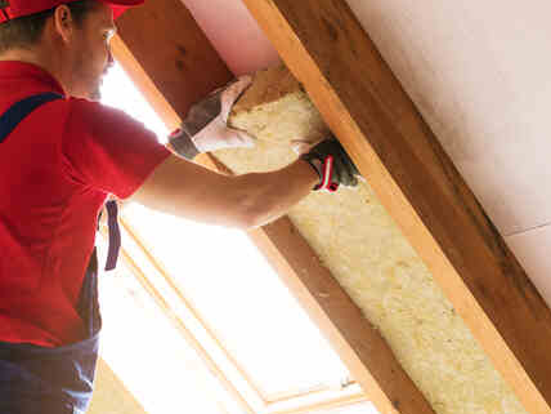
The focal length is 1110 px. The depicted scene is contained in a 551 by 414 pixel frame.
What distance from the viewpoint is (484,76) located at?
2.09 m

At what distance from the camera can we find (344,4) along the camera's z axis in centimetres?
214

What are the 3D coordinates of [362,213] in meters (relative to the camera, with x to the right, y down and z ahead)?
(0.19, 0.01, 2.47)

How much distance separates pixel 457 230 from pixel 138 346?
1.28 meters

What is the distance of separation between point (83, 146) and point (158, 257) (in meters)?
1.42

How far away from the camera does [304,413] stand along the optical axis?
3.36m

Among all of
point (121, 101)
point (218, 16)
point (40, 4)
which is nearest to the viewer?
point (40, 4)

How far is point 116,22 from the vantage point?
2.33 metres

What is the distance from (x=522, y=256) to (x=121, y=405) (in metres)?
1.56

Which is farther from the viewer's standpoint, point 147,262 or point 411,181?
point 147,262

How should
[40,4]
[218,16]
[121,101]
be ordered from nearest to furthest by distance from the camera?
[40,4] < [218,16] < [121,101]

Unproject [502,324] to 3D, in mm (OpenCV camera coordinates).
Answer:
(465, 239, 2245)

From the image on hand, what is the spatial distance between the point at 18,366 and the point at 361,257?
3.21ft

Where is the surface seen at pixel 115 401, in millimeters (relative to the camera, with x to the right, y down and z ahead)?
(-499, 606, 3455)

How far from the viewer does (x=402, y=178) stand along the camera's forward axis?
2125mm

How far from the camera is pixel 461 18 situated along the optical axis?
2.04 meters

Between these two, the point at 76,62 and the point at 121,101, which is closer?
the point at 76,62

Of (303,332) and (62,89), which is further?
(303,332)

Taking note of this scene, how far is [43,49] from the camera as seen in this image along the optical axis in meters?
2.10

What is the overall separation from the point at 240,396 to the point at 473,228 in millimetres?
1406

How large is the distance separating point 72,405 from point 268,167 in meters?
0.80

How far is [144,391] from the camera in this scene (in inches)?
124

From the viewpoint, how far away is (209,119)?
7.70 feet
